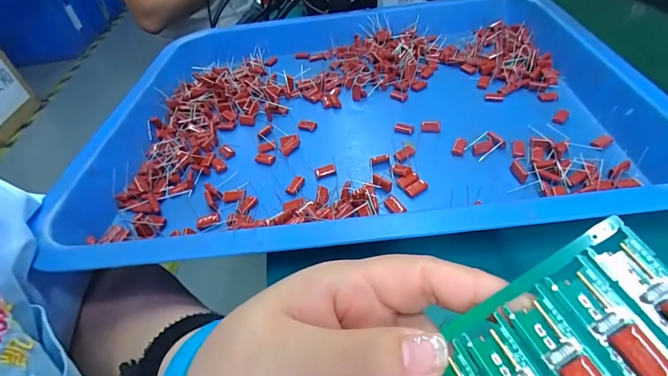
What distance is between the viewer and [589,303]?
113mm

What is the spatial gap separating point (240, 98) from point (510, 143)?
0.251 metres

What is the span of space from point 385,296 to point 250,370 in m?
0.051

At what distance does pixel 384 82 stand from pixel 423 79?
0.041 meters

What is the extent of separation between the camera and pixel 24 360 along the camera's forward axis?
0.561 ft

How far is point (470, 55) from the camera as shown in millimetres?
374

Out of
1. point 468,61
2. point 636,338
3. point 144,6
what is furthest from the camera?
point 144,6

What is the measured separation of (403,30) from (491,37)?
9.8cm

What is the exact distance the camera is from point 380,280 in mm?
138

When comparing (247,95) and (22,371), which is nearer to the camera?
(22,371)

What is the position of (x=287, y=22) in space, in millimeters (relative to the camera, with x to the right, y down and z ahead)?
(-53, -196, 443)

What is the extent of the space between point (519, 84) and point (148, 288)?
344 millimetres

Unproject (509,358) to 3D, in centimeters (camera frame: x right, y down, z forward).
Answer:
(5.7, 5.5, 11.7)

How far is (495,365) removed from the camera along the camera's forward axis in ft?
0.388

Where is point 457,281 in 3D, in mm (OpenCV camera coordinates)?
(45, 34, 133)

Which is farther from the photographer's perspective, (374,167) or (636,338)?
(374,167)

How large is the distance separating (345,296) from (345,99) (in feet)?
0.818

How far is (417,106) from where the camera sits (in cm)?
32.7

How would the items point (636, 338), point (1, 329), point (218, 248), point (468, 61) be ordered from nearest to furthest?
point (636, 338) < point (1, 329) < point (218, 248) < point (468, 61)

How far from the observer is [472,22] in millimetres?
404

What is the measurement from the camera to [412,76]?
0.350 m

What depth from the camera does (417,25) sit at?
0.416 m

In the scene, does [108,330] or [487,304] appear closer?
[487,304]
